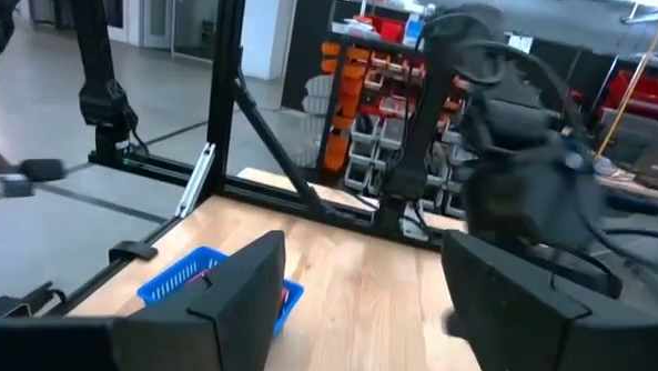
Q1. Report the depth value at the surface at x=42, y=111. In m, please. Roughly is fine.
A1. 3.3

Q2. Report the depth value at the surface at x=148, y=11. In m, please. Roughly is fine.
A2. 5.2

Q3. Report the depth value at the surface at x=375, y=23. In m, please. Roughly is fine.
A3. 2.4

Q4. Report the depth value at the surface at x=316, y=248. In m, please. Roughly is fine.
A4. 0.6

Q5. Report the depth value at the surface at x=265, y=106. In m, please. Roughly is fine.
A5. 4.3

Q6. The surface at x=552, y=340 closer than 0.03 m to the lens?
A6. nope

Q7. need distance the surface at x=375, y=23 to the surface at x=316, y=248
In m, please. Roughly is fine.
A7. 2.2

